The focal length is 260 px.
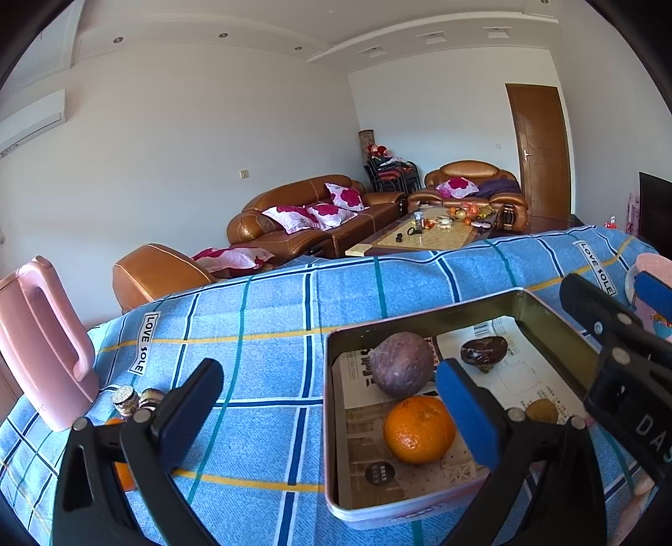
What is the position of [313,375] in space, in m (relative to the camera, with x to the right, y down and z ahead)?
(-0.015, 0.083, 0.232)

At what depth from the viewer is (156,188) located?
1.755 meters

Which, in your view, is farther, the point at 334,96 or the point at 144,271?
the point at 334,96

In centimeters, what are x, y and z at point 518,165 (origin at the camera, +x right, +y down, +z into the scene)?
(282.2, -182.1, 273.2)

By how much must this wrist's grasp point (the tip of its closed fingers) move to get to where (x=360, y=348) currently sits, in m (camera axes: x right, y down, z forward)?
(0.030, 0.021, 0.098)

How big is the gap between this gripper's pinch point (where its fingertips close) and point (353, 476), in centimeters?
8.9

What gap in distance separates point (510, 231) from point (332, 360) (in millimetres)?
3075

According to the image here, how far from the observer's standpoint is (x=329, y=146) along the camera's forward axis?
3.357 metres

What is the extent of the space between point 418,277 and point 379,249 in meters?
1.204

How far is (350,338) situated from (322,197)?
2.850m

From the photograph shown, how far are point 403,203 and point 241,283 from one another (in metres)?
3.260

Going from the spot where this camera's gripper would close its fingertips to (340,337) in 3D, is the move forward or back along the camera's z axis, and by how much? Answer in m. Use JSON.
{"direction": "forward", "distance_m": 0.088}

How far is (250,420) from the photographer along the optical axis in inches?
7.56

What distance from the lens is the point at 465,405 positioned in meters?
0.080

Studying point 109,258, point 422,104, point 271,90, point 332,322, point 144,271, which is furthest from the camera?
point 422,104

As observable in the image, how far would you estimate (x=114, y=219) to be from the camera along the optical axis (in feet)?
4.943

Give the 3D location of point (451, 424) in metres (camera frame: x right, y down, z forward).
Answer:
(0.073, 0.082, 0.125)

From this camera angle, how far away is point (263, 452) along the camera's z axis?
0.161 meters

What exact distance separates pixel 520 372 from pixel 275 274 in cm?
28.4

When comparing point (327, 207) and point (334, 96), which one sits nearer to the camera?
point (327, 207)

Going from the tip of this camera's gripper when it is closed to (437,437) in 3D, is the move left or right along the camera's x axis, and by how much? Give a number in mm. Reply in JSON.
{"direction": "right", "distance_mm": 62}

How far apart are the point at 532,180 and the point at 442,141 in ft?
5.086

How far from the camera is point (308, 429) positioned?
17.8 cm

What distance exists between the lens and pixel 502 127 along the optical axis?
260.6cm

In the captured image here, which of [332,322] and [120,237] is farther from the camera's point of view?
[120,237]

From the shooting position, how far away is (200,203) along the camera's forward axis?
2117mm

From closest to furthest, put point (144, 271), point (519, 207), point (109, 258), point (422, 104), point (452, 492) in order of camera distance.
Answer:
point (452, 492) < point (144, 271) < point (109, 258) < point (519, 207) < point (422, 104)
